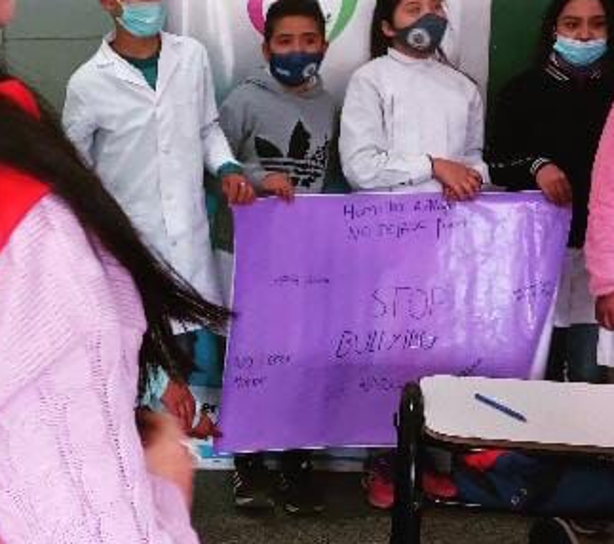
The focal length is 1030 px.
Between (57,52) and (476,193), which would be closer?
(476,193)

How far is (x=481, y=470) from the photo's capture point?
2379mm

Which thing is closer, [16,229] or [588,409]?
[16,229]

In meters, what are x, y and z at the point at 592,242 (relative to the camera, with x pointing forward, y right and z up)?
(2.78, 0.75, 0.08)

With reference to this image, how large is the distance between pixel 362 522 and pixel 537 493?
1333 millimetres

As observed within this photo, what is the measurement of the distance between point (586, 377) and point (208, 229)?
1262 mm

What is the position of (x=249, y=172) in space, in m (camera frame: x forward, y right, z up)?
(3.08, -0.17, 0.30)

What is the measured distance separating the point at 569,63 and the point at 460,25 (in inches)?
19.8

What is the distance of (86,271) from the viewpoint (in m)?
0.57

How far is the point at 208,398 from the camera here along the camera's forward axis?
340cm

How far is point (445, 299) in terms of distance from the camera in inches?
120

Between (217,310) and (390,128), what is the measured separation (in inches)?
96.3

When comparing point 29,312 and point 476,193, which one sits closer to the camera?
point 29,312

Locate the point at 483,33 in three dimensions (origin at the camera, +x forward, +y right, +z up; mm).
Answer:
(3493, 591, 803)

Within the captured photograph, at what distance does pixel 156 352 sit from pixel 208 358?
8.59ft

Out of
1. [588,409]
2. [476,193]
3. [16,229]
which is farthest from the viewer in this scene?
[476,193]

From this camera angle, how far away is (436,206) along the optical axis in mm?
3000

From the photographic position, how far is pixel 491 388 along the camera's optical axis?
196 cm

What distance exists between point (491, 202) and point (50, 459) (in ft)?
8.34

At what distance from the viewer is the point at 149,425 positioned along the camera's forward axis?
2.44 ft

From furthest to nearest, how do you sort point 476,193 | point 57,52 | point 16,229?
point 57,52 > point 476,193 > point 16,229

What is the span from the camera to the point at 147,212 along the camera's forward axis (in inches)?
123

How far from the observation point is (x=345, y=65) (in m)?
3.45
